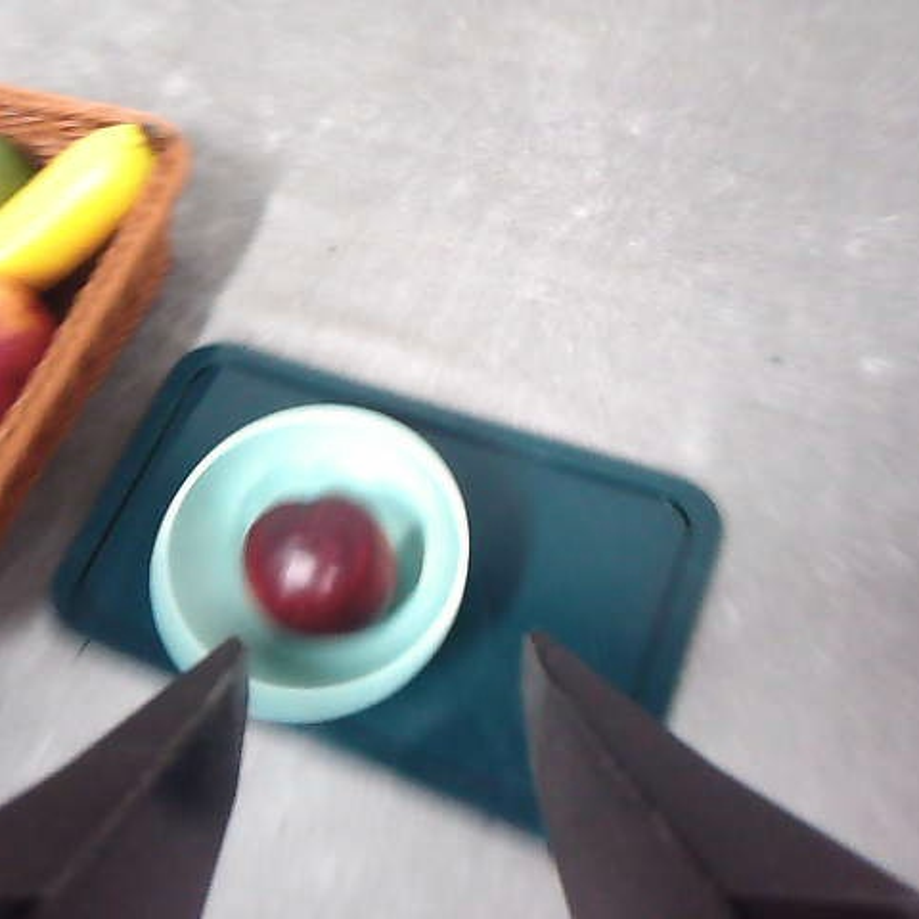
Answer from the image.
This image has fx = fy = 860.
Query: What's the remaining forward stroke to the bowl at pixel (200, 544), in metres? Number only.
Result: 0.209
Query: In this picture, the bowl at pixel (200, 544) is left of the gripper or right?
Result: left
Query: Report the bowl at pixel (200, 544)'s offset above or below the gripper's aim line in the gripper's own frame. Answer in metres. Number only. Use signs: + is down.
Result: 0.088
